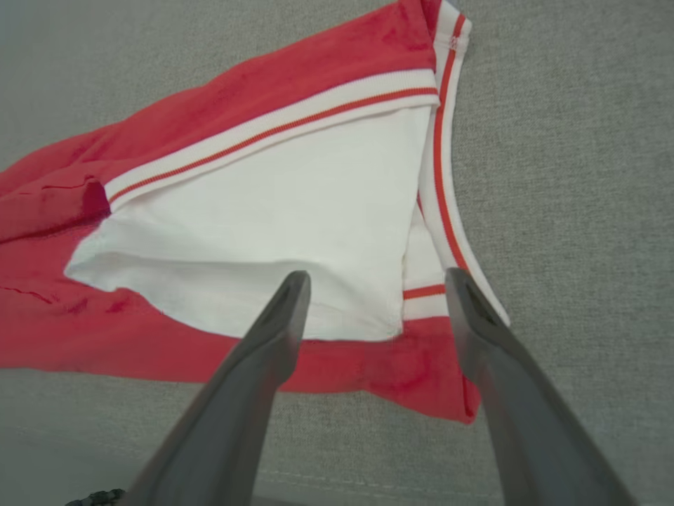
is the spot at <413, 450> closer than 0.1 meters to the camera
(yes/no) no
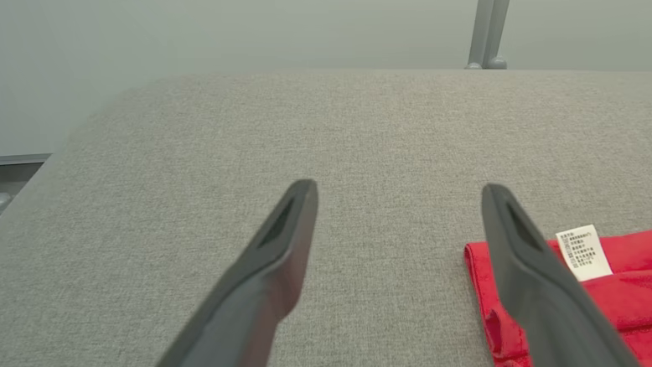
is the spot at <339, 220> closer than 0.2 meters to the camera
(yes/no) no
